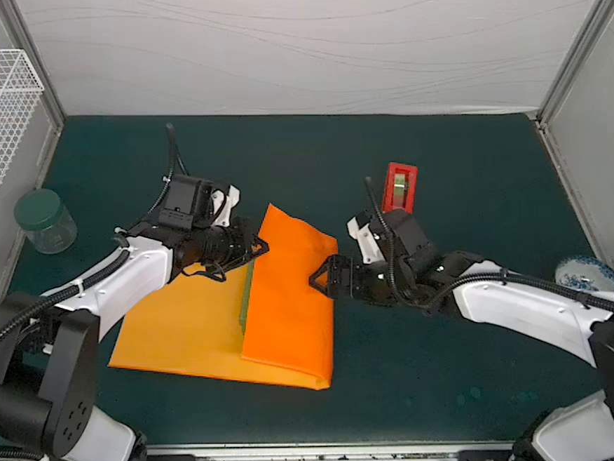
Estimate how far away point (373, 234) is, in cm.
71.5
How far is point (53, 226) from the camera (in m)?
0.94
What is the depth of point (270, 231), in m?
0.92
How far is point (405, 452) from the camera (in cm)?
78.9
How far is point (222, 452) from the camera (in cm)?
78.6
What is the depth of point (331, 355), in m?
0.83
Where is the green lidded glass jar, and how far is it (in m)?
(42, 215), 0.931 m
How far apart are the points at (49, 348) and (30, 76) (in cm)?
47.1
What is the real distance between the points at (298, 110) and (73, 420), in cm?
87.7
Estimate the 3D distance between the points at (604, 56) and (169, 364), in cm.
105.8
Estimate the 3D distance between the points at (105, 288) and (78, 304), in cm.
4.2
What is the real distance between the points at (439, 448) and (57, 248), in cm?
77.3
